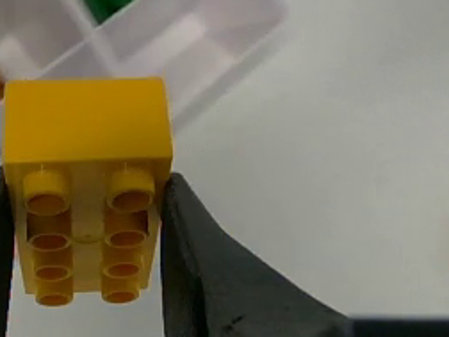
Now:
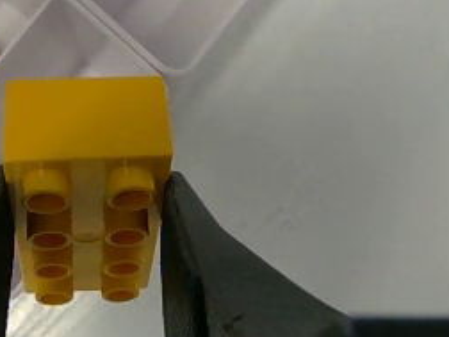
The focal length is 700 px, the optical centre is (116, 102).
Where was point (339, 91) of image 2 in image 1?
[255, 172]
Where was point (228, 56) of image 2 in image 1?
[178, 125]
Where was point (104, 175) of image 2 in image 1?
moved
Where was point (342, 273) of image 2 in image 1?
hidden
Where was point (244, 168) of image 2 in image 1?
hidden
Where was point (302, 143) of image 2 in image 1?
[220, 205]
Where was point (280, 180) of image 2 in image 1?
hidden
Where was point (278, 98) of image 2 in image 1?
[209, 166]
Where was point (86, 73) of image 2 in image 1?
hidden
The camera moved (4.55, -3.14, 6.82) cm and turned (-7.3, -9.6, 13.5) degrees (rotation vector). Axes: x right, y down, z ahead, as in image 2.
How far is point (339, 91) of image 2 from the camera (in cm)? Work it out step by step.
Same point in image 1: (255, 172)
Lens distortion: small
Corrected for the turn = (255, 172) rotated by (7.3, 9.6, -13.5) degrees = (384, 34)
Shift in y = 34 - 91 = -57 px
Pixels from centre = 34 - 102 = -68 px
Depth = (focal length × move down - pixels from centre × move ahead) / shift = (700 × (-3.14) - (-68) × 6.82) / (-57) = (-2198 - (-463.76)) / (-57) = -1734.24 / (-57) = 30.4 cm
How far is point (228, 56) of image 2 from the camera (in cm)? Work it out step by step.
Same point in image 1: (178, 125)
Lens distortion: small
Corrected for the turn = (178, 125) rotated by (7.3, 9.6, -13.5) degrees = (292, 6)
Shift in x = 292 - 228 = 64 px
Pixels from centre = 292 - 116 = 176 px
Depth = (focal length × move right - pixels from centre × move ahead) / shift = (700 × 4.55 - 176 × 6.82) / 64 = (3185 - 1200.32) / 64 = 1984.68 / 64 = 31.0 cm
